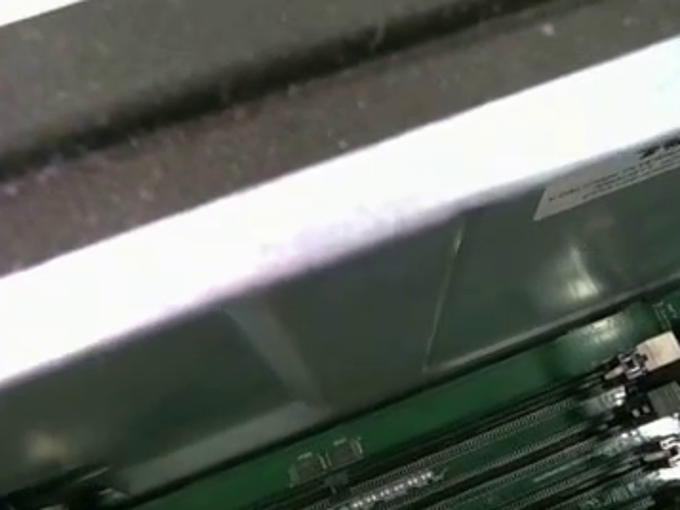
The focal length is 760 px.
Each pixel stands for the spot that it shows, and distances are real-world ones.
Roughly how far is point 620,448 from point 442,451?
0.135 feet

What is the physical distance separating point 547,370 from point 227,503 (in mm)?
81

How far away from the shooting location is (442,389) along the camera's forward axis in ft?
0.594

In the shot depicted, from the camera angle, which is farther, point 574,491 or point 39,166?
point 574,491

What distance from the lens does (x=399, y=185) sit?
0.127ft

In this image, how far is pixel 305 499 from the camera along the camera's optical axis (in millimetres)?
175

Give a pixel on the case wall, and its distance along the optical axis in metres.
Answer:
(368, 137), 0.039 metres

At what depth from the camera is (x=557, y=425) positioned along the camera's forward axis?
0.576 feet

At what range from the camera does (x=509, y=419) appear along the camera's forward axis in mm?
177

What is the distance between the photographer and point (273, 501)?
0.176 m

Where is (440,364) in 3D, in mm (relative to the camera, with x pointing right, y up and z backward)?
(24, -25, -175)

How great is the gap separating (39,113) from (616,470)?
16.4 cm

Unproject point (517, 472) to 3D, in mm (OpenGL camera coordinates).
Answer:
(41, -50, -174)

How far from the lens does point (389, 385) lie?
0.172 meters

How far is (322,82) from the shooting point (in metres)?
0.040
